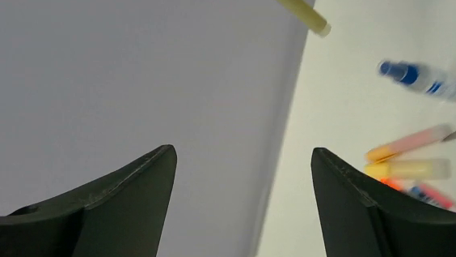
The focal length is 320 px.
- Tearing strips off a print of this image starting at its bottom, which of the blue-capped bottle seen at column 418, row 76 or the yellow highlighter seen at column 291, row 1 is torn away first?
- the blue-capped bottle
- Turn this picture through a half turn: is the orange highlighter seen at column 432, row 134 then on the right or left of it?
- left
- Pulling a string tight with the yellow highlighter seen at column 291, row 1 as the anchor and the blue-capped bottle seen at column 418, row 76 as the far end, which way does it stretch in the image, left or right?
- right
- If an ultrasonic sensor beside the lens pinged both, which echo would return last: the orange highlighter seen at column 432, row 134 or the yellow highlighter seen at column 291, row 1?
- the orange highlighter
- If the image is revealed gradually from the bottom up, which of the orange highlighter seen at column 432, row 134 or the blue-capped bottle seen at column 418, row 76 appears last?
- the blue-capped bottle
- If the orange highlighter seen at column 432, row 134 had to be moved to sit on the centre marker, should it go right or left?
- left
